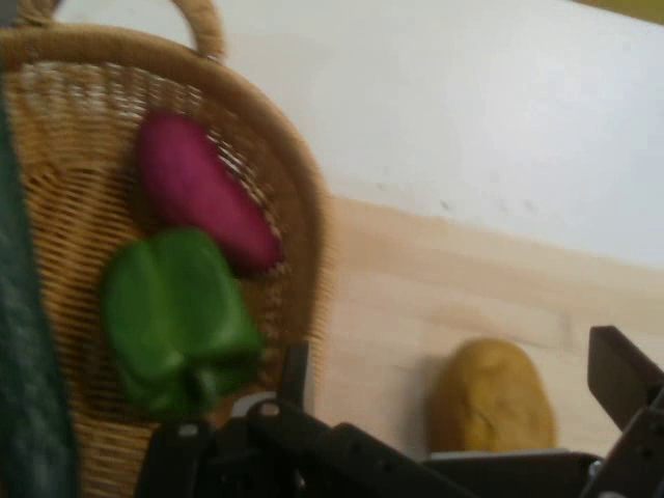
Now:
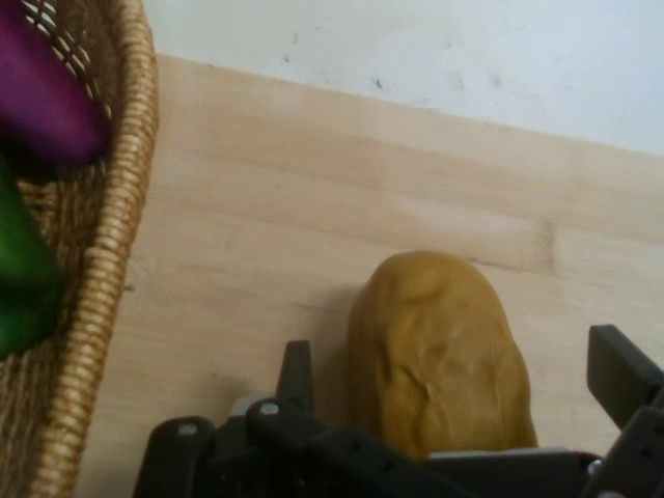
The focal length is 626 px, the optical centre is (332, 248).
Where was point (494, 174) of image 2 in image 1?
[529, 277]
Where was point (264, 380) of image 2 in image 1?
[375, 418]
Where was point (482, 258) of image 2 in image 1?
[522, 339]
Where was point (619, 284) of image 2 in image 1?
hidden
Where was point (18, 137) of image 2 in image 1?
[226, 250]
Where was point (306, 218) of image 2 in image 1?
[400, 305]
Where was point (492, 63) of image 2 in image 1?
[527, 193]
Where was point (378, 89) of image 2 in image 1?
[445, 210]
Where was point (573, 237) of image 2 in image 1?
[585, 325]
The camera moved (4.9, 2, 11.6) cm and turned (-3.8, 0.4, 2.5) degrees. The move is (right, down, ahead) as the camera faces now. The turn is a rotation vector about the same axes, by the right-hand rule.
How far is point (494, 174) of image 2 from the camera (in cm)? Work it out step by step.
Match in image 1: (529, 277)
Lens distortion: small
Corrected for the turn = (529, 277) rotated by (3.8, -0.4, -2.5) degrees = (524, 227)
Shift in y = 227 - 174 = 53 px
Pixels from centre = 227 - 248 = -21 px
Depth = (focal length · move down - pixels from centre · move ahead) / shift = (626 · 2 - (-21) · 11.6) / 53 = (1252 - (-243.6)) / 53 = 1495.6 / 53 = 28.2 cm
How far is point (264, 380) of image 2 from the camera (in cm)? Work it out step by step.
Match in image 1: (375, 418)
Lens distortion: small
Corrected for the turn = (375, 418) rotated by (3.8, -0.4, -2.5) degrees = (376, 372)
Shift in x = 376 - 264 = 112 px
Pixels from centre = 376 - 332 = 44 px
Depth = (focal length · move right - pixels from centre · move ahead) / shift = (626 · 4.9 - 44 · 11.6) / 112 = (3067.4 - 510.4) / 112 = 2557 / 112 = 22.8 cm
